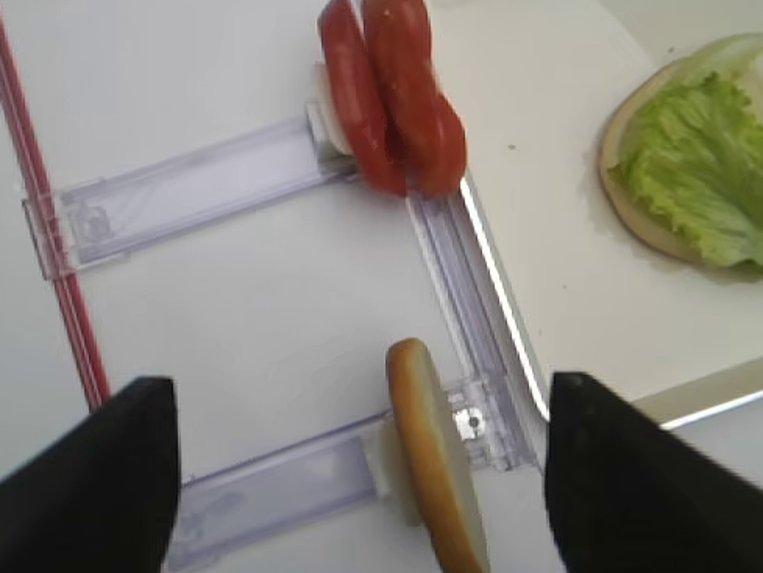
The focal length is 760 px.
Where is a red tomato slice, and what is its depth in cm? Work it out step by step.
Location: (358, 102)
Endpoints: (328, 4), (384, 191)
Size in pixels = √((384 - 328)² + (191 - 4)²) = 195 px
Actual size ≈ 7.7 cm
Depth = focal length · actual size / size in pixels = 760 · 7.7 / 195 = 30.0 cm
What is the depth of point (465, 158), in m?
0.300
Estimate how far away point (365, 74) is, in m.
0.297
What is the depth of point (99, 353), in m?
0.349
